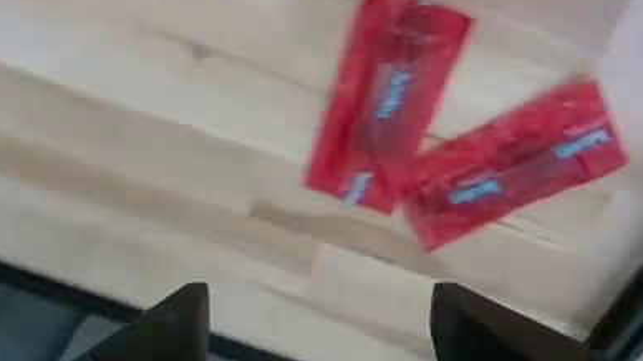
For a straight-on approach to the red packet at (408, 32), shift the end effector 53 mm right and 51 mm up.
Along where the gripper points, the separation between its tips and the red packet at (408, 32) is 191 mm.
